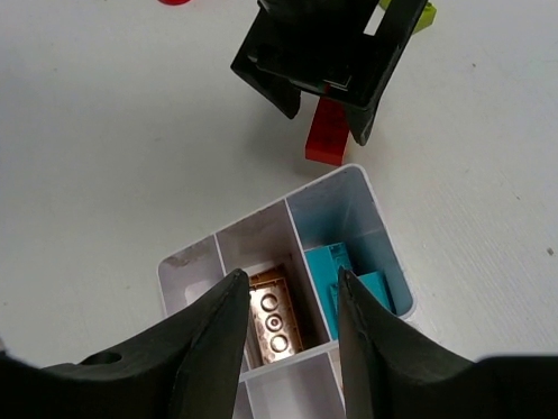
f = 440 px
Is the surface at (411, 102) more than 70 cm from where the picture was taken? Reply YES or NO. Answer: NO
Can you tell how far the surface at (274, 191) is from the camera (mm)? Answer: 407 mm
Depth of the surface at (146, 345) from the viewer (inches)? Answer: 3.3 in
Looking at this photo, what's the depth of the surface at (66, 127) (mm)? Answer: 448 mm
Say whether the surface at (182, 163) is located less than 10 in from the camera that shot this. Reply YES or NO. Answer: NO
